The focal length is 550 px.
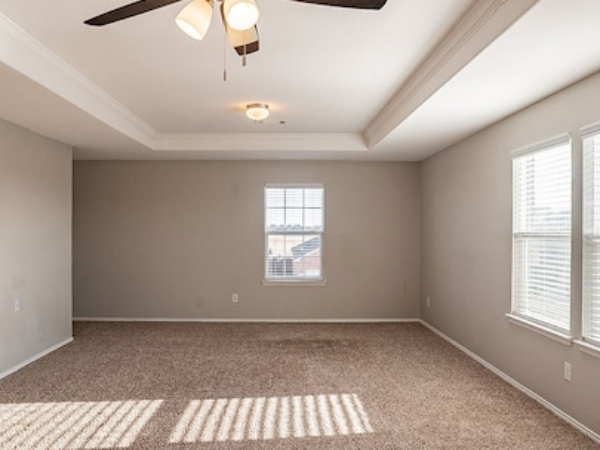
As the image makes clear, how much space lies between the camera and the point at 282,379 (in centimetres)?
474

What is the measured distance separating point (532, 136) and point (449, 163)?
2134 mm

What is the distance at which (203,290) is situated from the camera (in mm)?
7600

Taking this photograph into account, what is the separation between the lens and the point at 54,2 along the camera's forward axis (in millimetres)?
2712

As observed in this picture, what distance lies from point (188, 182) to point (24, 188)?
2.65 meters

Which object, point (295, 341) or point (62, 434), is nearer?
point (62, 434)

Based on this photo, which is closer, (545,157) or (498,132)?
(545,157)

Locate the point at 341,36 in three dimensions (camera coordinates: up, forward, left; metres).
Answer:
(1.13, 3.27, -0.25)

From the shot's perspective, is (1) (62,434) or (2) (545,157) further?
(2) (545,157)

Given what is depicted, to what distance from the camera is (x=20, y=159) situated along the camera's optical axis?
5.08m

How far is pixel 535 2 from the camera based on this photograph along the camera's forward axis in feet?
7.49

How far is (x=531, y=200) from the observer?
14.4 ft

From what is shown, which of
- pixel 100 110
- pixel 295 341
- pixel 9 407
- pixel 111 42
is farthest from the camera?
pixel 295 341

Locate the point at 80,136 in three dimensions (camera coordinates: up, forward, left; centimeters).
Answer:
(91, 562, 226)

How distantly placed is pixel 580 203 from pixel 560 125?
1.90ft

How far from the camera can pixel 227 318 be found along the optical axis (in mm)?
7607

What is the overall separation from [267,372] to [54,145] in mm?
3291

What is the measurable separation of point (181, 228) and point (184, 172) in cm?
78

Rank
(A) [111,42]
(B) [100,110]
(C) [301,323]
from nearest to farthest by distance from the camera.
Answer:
(A) [111,42] < (B) [100,110] < (C) [301,323]

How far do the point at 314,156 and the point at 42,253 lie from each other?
3431mm

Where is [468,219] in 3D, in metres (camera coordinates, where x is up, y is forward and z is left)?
(0.06, 5.78, -1.74)

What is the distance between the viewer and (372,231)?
304 inches

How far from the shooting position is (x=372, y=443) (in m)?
3.35
